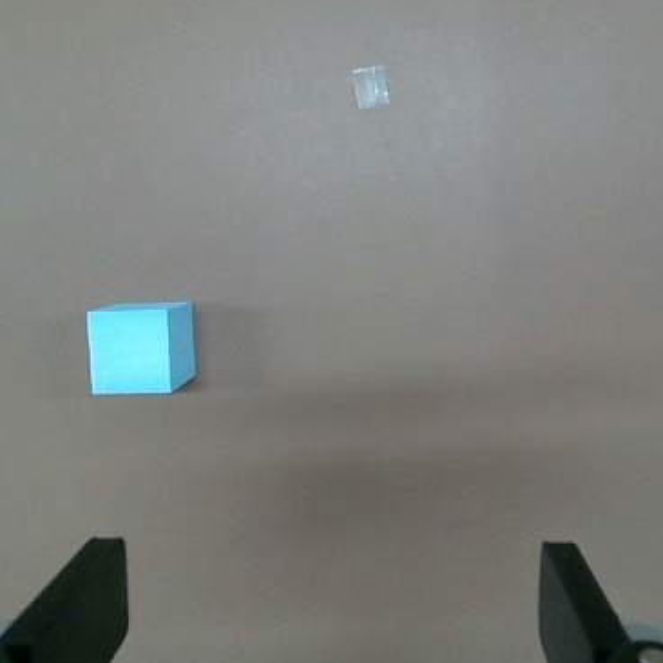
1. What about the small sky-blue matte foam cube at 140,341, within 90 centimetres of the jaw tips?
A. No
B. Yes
B
